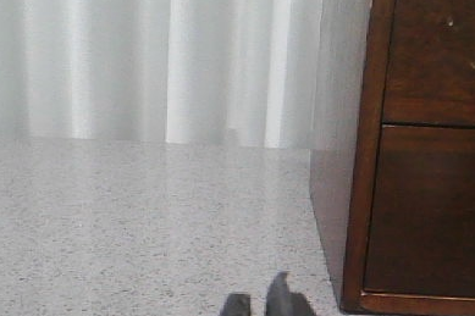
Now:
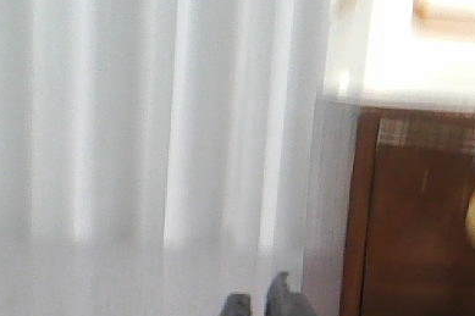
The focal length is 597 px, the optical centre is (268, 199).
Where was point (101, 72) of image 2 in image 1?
out of view
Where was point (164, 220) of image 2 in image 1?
[165, 115]
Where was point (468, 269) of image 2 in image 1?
out of view
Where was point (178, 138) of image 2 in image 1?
[178, 26]
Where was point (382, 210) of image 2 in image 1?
[403, 56]
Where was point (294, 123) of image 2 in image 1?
[302, 8]
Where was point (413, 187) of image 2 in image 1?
[438, 28]
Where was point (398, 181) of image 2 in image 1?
[422, 21]
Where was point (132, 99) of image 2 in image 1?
out of view
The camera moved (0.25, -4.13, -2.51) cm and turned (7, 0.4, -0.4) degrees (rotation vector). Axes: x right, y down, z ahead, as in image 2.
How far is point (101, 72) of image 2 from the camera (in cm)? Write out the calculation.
Match in image 1: out of view, so can't triangulate
Depth ≈ 74.8 cm
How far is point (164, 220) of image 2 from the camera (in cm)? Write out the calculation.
Match in image 1: (165, 115)
Lens distortion: small
Corrected for the turn = (165, 115) rotated by (-7, -0.4, 0.4) degrees = (162, 188)
Shift in y = 188 − 220 = -32 px
Pixels from centre = 188 − 199 = -11 px
Depth = (focal length × move down − pixels from centre × move ahead) / shift = (597 × (-4.13) − (-11) × (-2.51)) / (-32) = (-2465.61 − 27.61) / (-32) = -2493.22 / (-32) = 77.9 cm
